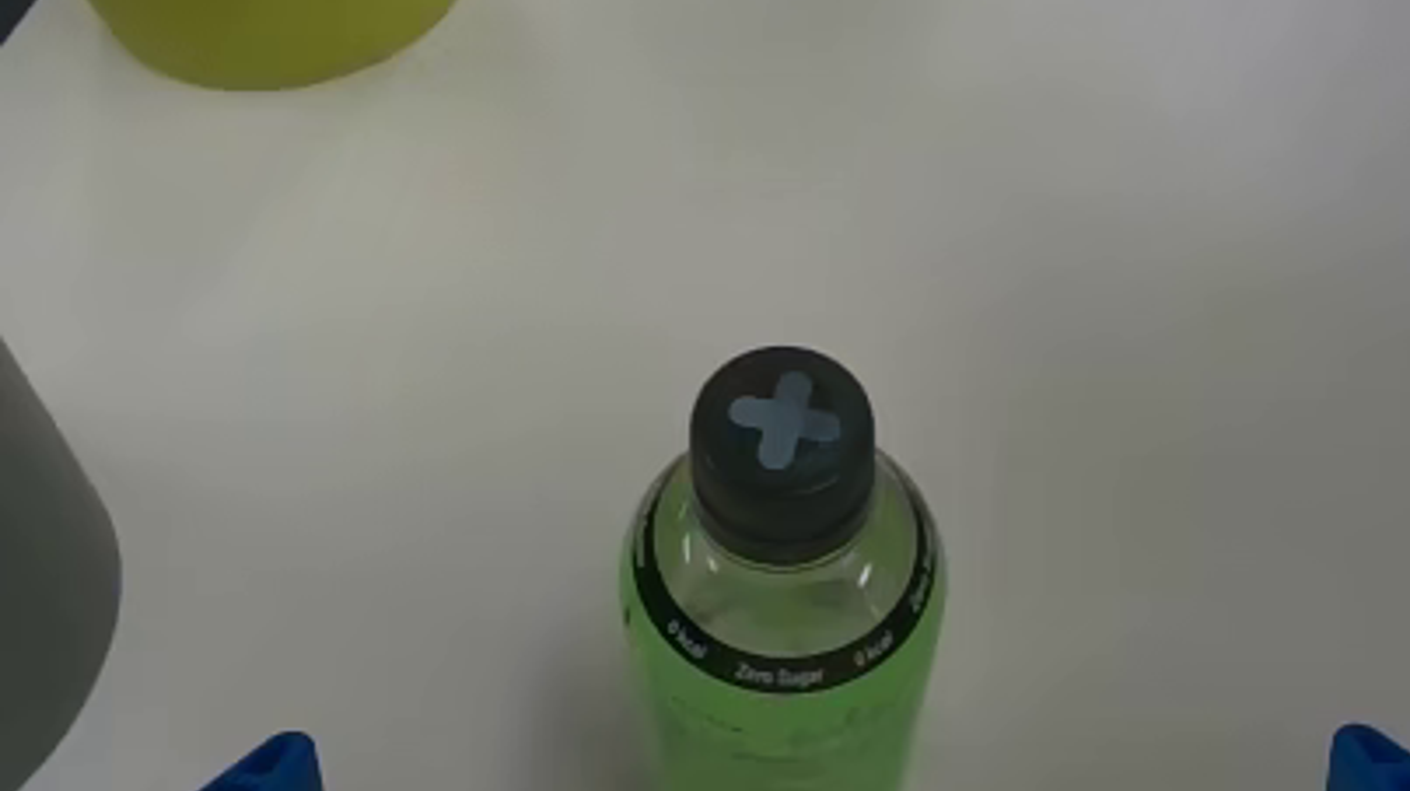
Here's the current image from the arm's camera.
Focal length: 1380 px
Side to side, the width of the black cap is about twenty-nine millimetres.
The Euclidean distance from the bottle @ <785, 617> to the black cap @ <767, 453> measures thirty-six millimetres.
